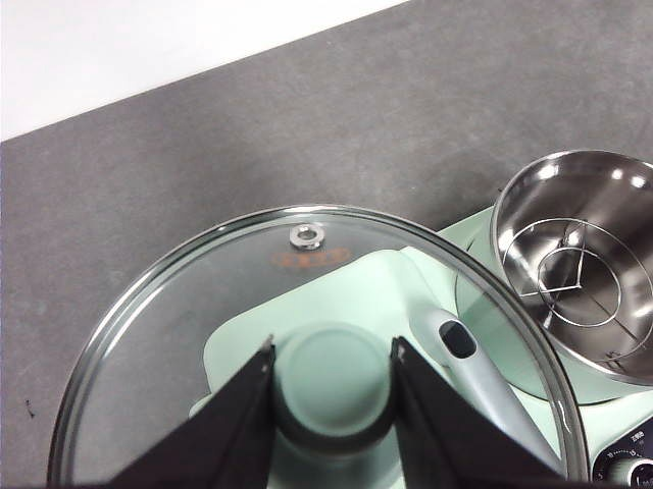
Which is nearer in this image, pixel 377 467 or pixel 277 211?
pixel 377 467

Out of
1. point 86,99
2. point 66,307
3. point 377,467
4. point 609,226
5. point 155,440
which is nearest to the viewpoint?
point 377,467

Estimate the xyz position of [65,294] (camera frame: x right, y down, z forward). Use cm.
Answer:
(-23.5, 4.4, 40.8)

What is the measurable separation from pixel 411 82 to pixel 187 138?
0.258m

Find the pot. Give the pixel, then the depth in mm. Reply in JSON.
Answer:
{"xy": [583, 264], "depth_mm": 362}

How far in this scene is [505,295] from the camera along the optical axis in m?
0.167

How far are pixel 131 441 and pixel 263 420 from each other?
7.0 cm

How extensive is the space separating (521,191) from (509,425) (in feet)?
0.500

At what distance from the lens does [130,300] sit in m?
0.157

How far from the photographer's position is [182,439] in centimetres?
7.8

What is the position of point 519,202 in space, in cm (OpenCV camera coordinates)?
(12.9, -3.0, 32.3)

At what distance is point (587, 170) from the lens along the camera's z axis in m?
0.327

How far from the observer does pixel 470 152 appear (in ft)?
1.612

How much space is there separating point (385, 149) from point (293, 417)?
0.417m

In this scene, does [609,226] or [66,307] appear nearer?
[609,226]

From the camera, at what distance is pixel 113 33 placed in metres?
0.442

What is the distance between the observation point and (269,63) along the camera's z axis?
1.772 ft

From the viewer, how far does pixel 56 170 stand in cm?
46.5
